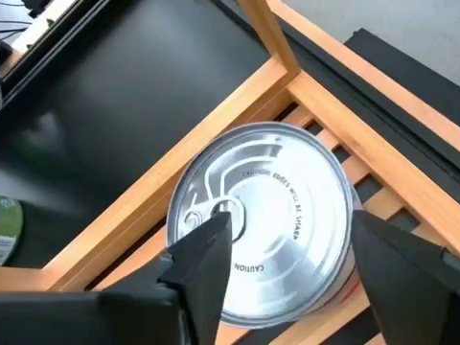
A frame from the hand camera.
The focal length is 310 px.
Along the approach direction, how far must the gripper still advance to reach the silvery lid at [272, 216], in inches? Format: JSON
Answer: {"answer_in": 0.8}
